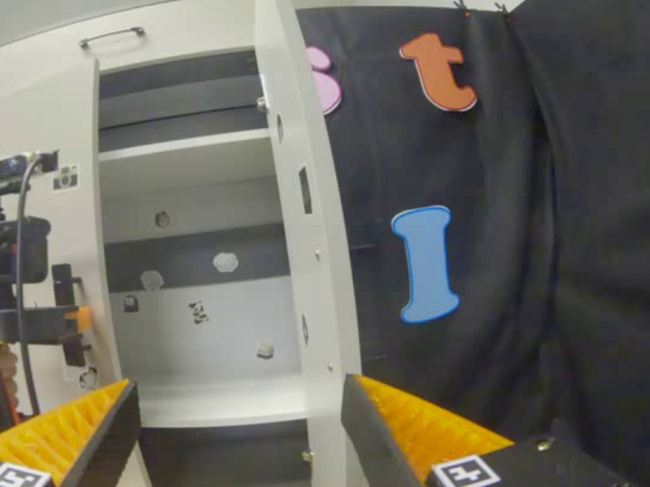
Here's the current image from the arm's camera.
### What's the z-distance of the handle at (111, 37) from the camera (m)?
Roughly 0.471 m.

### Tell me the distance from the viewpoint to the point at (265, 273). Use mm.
Roughly 824 mm.

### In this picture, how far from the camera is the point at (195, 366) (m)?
Roughly 0.792 m.

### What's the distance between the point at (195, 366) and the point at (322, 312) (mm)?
Roughly 631 mm.

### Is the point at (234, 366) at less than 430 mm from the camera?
No.

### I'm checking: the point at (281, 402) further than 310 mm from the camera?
Yes.

